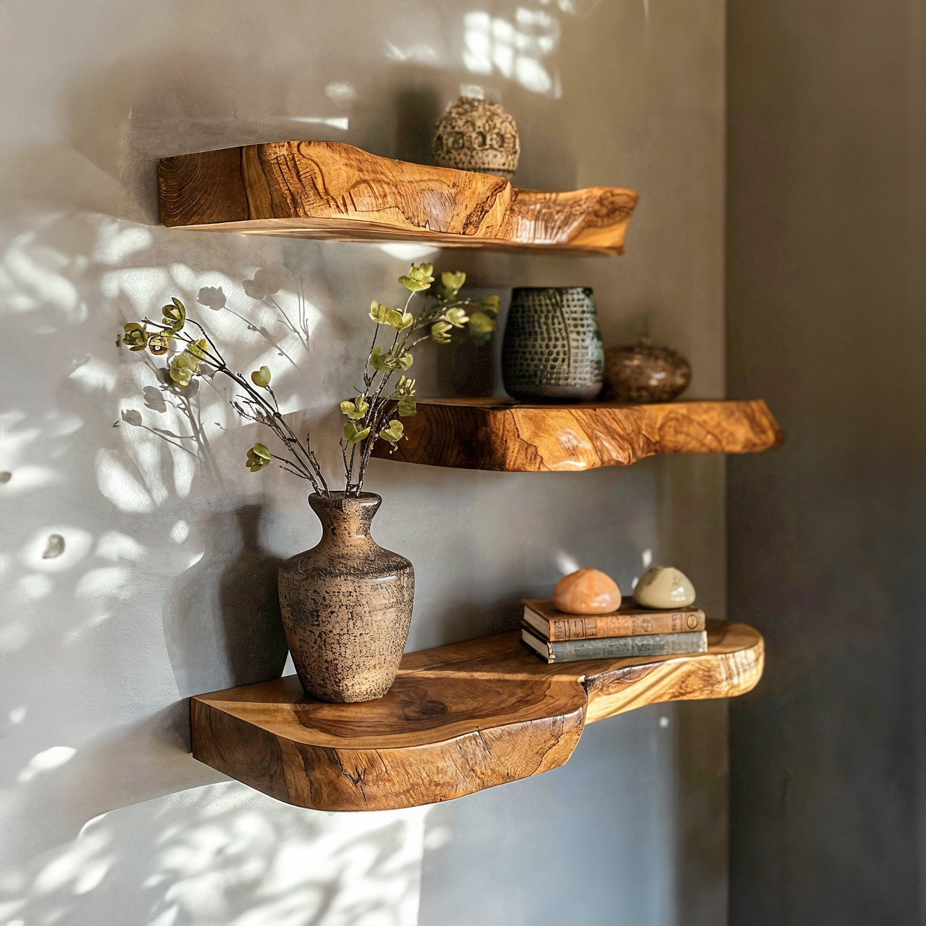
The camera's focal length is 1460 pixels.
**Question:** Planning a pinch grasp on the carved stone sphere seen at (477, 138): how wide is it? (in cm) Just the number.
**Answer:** 9.9

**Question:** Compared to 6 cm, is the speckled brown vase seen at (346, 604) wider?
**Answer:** yep

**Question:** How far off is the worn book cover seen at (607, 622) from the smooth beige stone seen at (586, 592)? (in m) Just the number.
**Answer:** 0.043

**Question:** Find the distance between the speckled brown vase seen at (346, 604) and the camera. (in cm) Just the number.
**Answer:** 151.4

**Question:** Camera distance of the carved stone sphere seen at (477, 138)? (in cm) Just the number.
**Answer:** 163.2

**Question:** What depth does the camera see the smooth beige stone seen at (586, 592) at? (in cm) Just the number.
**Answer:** 174.0

